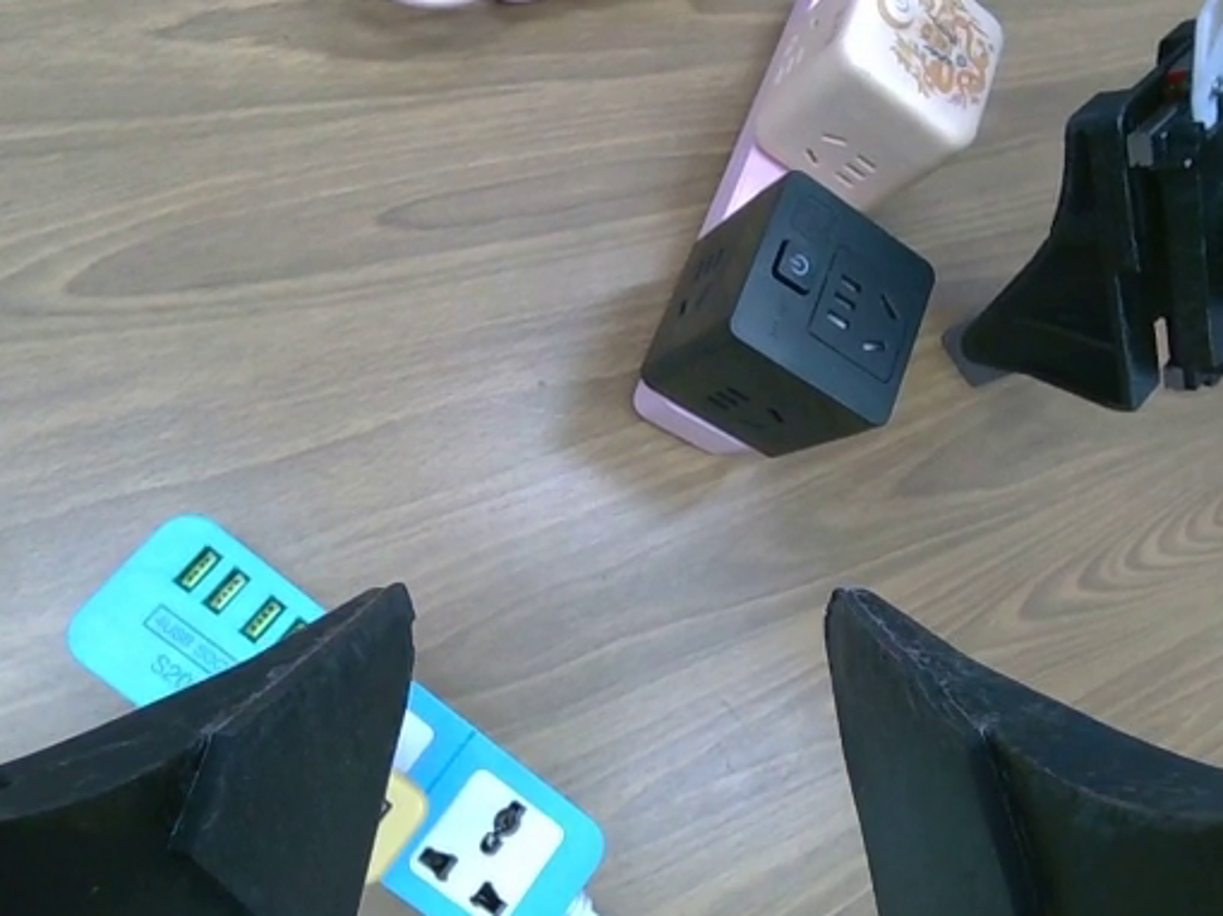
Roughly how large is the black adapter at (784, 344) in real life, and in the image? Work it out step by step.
Physical size ≈ 7.9 cm
Opposite edges: (733, 437), (857, 213)
Size in the image = √((857 − 733)² + (437 − 213)²) = 256 px
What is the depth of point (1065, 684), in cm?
39.1
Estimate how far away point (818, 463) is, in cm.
36.2
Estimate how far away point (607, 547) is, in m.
0.33
